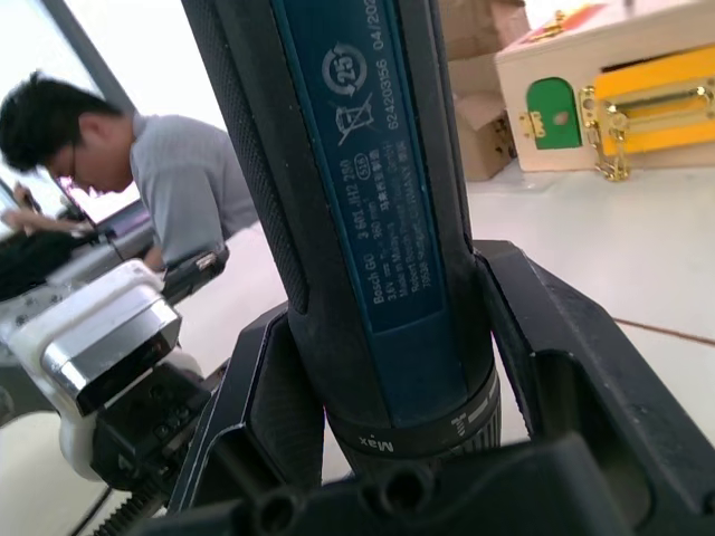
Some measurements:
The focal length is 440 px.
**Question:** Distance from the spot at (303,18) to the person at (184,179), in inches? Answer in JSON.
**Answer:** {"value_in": 36.8}

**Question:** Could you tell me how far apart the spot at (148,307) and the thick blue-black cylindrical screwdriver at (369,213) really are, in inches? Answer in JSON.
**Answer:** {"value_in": 5.3}

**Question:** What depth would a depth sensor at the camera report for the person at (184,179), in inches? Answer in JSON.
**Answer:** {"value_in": 35.7}

